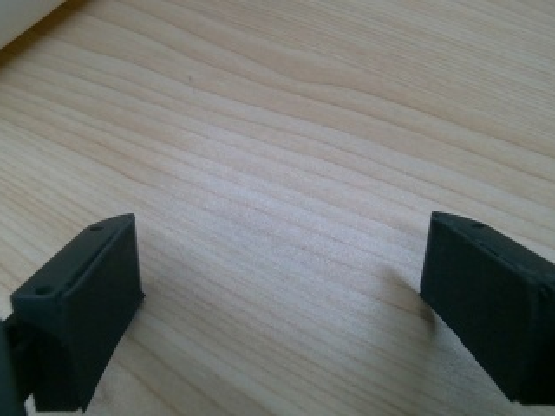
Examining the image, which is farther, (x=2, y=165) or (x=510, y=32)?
(x=510, y=32)

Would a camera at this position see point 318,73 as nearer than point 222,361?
No

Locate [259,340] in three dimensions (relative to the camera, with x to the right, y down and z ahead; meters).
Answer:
(-0.005, 0.035, 0.098)

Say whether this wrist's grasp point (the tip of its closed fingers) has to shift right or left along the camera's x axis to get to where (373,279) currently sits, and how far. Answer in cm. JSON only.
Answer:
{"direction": "right", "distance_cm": 2.7}

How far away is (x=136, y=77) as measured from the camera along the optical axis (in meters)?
0.142

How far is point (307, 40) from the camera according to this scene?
0.161 m

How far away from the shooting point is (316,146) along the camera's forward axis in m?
0.132

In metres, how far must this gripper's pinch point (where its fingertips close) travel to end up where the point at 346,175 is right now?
0.031

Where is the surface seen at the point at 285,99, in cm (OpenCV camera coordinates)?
(0.3, -4.1, 14.2)

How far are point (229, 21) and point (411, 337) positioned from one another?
0.468ft

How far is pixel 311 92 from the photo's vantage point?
0.146 metres

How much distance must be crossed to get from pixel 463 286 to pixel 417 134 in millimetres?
75

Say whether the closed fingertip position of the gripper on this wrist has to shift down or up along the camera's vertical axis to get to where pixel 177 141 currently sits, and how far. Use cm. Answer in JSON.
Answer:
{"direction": "up", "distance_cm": 2.9}

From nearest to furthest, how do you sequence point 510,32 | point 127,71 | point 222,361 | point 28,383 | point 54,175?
point 28,383, point 222,361, point 54,175, point 127,71, point 510,32

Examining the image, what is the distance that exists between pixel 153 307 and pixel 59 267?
41mm

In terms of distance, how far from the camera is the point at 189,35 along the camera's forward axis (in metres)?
0.156

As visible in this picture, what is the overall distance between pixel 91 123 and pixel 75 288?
89mm

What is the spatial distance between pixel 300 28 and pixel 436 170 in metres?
0.086

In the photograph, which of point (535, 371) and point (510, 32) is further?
point (510, 32)

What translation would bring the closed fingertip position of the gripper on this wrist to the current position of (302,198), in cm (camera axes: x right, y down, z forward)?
(0.7, -0.9, 0.8)

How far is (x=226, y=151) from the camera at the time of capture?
128 millimetres

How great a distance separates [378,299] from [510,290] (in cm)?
4.3

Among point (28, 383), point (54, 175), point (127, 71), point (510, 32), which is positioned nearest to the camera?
point (28, 383)

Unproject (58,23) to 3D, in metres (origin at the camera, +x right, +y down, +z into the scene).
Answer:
(-0.094, -0.079, 0.154)

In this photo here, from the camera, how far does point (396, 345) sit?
0.101 meters

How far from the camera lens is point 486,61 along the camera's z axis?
0.164 m

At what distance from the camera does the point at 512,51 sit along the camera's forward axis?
0.555ft
